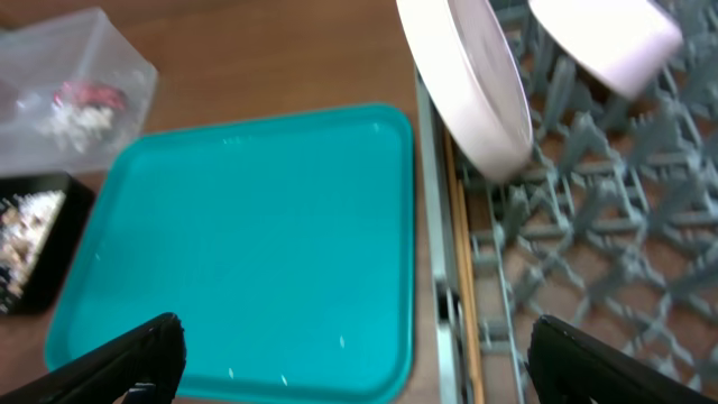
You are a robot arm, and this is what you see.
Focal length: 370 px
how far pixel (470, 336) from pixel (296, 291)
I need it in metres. About 0.167 meters, straight-line.
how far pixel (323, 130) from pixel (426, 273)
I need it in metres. About 0.207 meters, straight-line.
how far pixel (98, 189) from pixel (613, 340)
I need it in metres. About 0.614 meters, straight-line.
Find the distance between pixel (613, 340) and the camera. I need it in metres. Approximately 0.269 meters.
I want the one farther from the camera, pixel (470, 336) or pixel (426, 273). Pixel (426, 273) is more distant.
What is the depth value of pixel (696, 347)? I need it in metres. Depth: 0.253 meters.
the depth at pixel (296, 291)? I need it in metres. It's about 0.356 meters away.
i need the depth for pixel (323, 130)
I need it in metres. About 0.431 meters from the camera.
